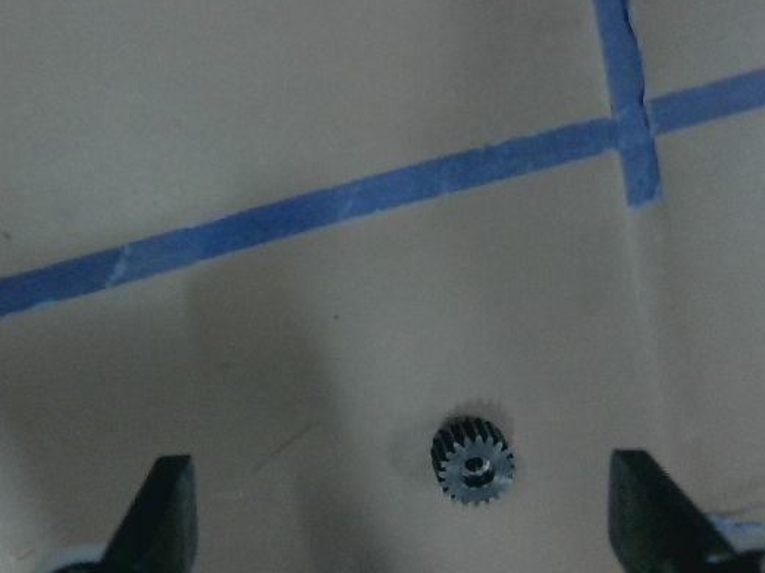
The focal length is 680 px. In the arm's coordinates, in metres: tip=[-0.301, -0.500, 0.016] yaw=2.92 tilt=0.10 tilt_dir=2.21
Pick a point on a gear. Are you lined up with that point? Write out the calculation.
Gear: pixel (473, 459)
Where the gripper would land: (381, 408)
Offset right in the picture ~ 0.026 m
Offset up in the picture ~ -0.015 m
Picture right, in the arm's axes = (cos(yaw), sin(yaw)) = (cos(2.92), sin(2.92)) = (-0.976, 0.220)
Picture up, in the arm's axes = (-sin(yaw), cos(yaw)) = (-0.220, -0.976)
Move = offset right * picture right + offset up * picture up = 0.026 * (-0.976, 0.220) + (-0.015) * (-0.220, -0.976) = (-0.022, 0.020) m
Goal = tip + move = (-0.301, -0.500) + (-0.022, 0.020) = (-0.323, -0.480) m
Distance to move = sqrt((-0.022)**2 + 0.020**2) = 0.030 m
Lined up (within 0.02 m)? 0.030 >= 0.02, so no
